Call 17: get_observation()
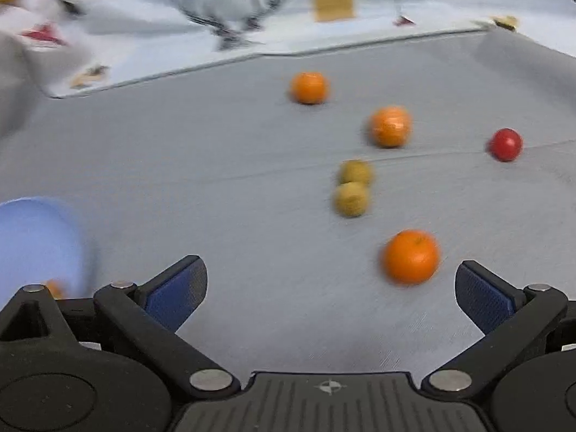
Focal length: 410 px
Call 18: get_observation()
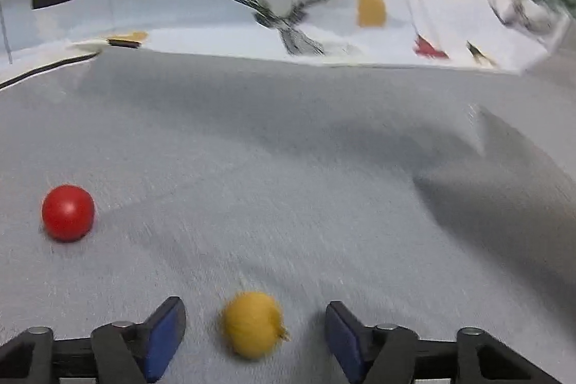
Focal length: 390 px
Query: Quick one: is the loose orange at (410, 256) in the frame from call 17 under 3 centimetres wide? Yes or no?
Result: No
